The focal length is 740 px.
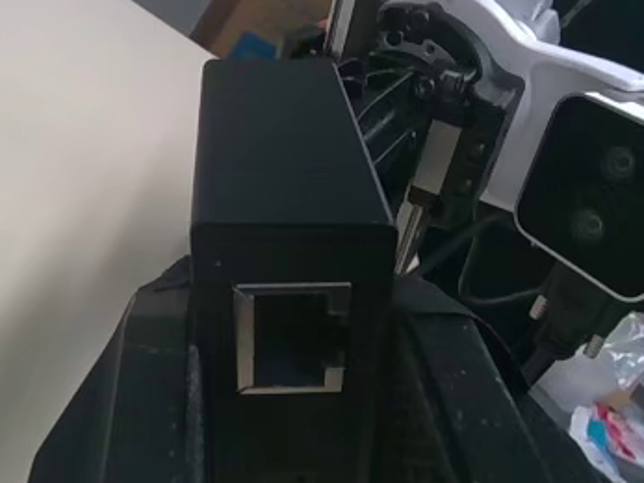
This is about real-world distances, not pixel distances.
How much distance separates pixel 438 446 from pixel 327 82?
0.056 meters

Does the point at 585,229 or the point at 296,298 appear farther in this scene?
the point at 585,229

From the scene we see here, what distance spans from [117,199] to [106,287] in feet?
0.223

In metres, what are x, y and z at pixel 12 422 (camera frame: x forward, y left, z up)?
(0.210, 0.093, -0.055)

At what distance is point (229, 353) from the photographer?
7.5cm

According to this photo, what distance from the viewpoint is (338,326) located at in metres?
0.076

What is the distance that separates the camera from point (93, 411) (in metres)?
0.064

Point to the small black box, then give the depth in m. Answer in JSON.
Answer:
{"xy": [292, 314], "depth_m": 0.075}

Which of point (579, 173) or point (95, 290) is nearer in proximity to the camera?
point (579, 173)

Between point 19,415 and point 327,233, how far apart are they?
0.580 ft

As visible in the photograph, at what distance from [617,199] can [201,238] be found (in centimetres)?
12.2

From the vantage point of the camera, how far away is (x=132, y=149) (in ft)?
1.295

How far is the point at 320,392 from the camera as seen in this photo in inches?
3.11

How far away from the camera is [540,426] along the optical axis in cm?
6.9

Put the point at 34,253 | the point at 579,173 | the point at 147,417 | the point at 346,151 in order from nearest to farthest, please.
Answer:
the point at 147,417 < the point at 346,151 < the point at 579,173 < the point at 34,253

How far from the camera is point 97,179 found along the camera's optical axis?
347mm

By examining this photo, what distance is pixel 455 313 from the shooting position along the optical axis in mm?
80

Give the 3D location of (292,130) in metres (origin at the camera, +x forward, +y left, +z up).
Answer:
(0.091, 0.004, 0.014)
